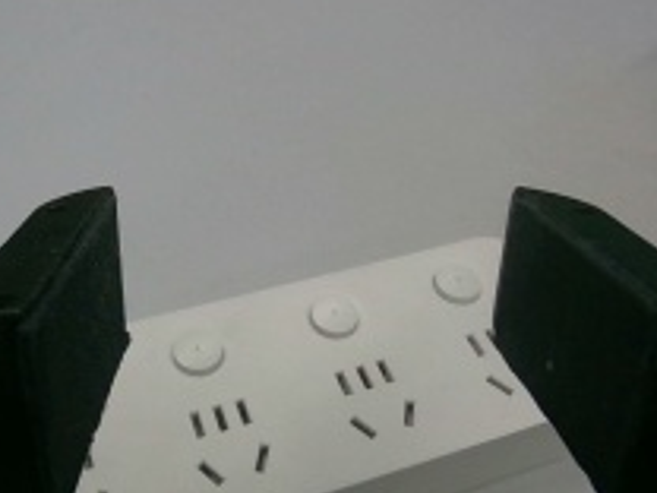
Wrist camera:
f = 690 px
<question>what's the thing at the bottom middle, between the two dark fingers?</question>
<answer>It's a white power strip with several sockets.</answer>
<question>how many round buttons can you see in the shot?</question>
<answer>Three</answer>
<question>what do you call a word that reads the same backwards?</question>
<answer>A palindrome</answer>
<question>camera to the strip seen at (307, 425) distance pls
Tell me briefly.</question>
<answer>Approximately 18.0 cm.</answer>
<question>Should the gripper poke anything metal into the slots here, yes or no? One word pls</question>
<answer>No</answer>
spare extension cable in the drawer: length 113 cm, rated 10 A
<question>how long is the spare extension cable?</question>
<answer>113 cm</answer>
